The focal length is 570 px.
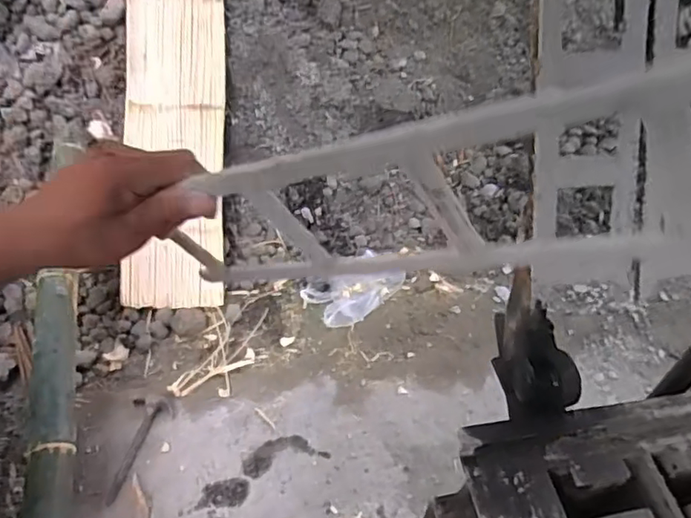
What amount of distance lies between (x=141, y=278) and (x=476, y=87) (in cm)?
141.5

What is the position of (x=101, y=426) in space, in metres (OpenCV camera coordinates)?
(-0.621, 0.426, 1.430)

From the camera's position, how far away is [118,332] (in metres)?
1.720

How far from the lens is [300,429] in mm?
1481

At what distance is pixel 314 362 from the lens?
1635 mm

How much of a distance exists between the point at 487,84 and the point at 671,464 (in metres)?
1.819

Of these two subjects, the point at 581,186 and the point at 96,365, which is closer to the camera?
the point at 581,186

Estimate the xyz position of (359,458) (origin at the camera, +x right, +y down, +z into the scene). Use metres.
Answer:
(0.036, 0.513, 1.432)

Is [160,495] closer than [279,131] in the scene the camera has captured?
Yes

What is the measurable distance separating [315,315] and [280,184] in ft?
1.703

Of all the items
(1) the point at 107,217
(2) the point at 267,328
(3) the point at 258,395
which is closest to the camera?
(1) the point at 107,217

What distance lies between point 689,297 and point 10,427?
2058 millimetres

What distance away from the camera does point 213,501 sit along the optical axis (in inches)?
52.95

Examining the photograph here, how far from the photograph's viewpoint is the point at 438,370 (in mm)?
1612

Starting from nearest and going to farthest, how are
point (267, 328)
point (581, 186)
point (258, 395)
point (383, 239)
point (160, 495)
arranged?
point (581, 186) → point (160, 495) → point (258, 395) → point (267, 328) → point (383, 239)

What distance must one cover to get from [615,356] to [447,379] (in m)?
0.539

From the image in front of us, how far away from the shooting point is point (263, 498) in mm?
1363

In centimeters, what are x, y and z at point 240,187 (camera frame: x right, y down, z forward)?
(-6.3, -4.2, 34.2)

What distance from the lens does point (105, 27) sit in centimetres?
191.9

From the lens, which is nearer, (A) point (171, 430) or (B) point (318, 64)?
(A) point (171, 430)

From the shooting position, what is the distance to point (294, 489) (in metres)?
1.374

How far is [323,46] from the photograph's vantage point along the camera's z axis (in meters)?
2.110

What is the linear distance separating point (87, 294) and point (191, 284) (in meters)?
0.314
